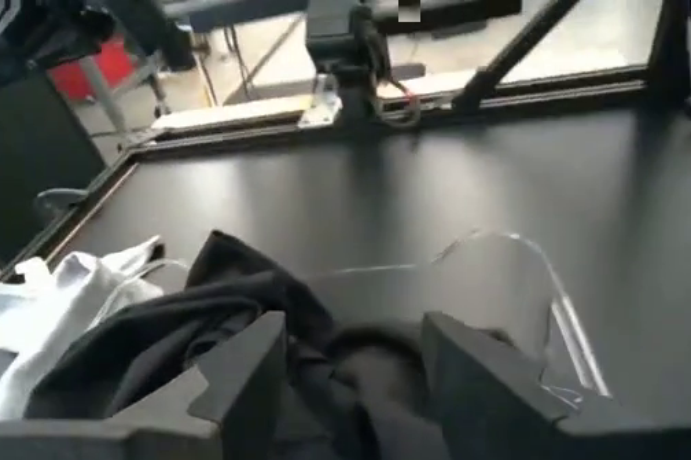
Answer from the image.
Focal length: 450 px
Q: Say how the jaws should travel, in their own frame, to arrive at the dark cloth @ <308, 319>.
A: 1.4 cm to the left; 7.0 cm down; 13.4 cm forward
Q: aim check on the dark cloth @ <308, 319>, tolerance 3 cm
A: No
